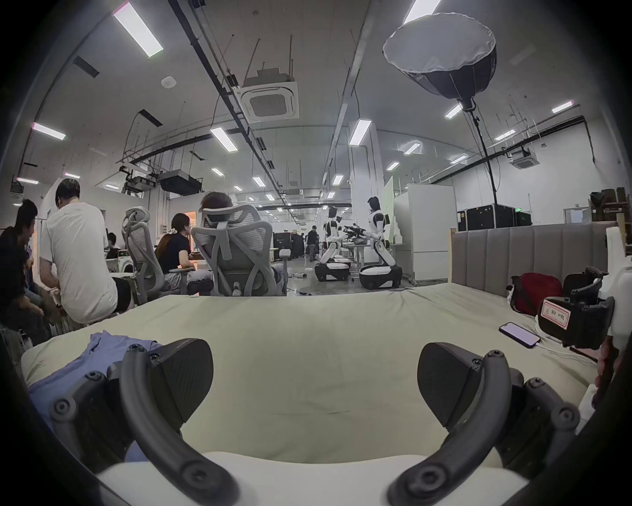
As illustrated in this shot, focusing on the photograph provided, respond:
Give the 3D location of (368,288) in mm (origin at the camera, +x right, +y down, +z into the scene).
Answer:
(850, 572, 2986)

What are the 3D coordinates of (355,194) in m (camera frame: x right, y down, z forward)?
(1.257, -1.921, 5.817)

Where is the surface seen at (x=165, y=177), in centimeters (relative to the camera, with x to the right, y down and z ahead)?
(-508.3, -255.0, 461.2)

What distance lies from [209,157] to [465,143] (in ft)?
34.270

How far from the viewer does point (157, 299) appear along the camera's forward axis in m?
0.873

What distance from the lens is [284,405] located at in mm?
276

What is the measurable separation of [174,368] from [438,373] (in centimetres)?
12.5

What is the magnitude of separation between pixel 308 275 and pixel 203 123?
16.734 feet

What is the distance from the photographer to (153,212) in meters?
5.092

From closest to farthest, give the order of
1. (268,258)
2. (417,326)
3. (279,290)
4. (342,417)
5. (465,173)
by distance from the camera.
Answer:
(342,417), (417,326), (268,258), (279,290), (465,173)

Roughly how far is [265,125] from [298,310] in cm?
663.8

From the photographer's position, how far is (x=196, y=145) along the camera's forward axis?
16.954ft

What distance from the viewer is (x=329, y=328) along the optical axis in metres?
0.629

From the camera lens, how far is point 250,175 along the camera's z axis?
23.038 feet

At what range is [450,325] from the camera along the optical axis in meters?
0.519

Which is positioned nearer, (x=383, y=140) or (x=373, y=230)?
(x=373, y=230)

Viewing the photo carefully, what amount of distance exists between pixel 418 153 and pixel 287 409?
8.276 meters

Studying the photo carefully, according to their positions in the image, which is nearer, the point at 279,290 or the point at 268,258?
the point at 268,258

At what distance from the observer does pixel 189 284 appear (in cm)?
136.0

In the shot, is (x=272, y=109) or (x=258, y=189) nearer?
(x=272, y=109)

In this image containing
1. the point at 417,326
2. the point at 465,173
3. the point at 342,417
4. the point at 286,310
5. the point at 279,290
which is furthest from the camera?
the point at 465,173

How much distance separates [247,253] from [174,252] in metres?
0.874

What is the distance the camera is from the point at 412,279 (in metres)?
2.996
